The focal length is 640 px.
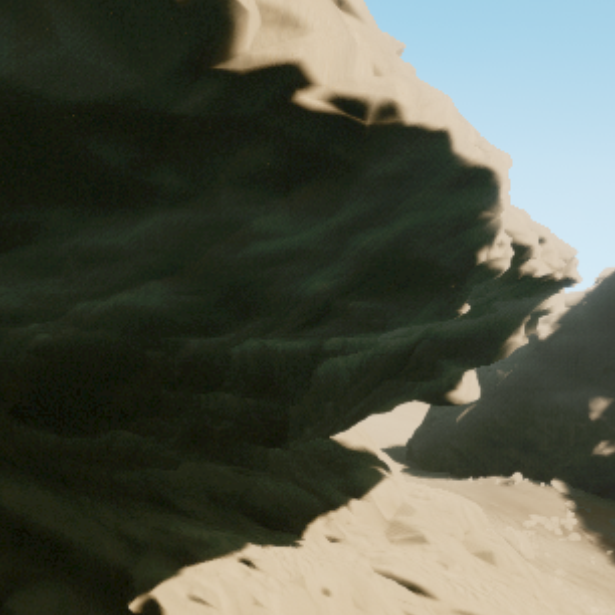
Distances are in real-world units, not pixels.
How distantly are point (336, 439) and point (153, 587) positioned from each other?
1487cm

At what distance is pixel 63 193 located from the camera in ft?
18.6

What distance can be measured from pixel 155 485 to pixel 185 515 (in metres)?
1.29

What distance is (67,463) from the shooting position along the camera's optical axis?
15980 millimetres

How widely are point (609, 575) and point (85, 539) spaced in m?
32.8

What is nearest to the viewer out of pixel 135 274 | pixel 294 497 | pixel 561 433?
pixel 135 274

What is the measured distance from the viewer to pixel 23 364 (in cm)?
1221

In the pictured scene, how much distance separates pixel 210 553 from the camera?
13725 mm

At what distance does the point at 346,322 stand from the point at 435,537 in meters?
9.08

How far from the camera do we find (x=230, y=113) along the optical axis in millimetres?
5643

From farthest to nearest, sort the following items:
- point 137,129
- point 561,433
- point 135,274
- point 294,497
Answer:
point 561,433, point 294,497, point 135,274, point 137,129

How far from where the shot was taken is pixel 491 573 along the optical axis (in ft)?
60.2

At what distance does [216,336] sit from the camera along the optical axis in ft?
34.8

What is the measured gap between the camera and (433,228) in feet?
32.8

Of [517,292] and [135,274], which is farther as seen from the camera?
[517,292]

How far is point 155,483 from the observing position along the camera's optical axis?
712 inches

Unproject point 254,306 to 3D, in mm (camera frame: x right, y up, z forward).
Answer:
(-826, 72, 9734)

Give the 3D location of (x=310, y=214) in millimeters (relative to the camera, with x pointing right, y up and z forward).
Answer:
(16, 1078, 7202)

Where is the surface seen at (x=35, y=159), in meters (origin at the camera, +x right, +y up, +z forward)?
(-2.40, 1.29, 5.33)

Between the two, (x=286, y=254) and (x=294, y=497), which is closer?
(x=286, y=254)

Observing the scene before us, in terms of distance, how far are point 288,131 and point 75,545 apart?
1031 cm

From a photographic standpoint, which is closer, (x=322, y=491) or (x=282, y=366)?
(x=282, y=366)

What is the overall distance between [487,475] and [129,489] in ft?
141
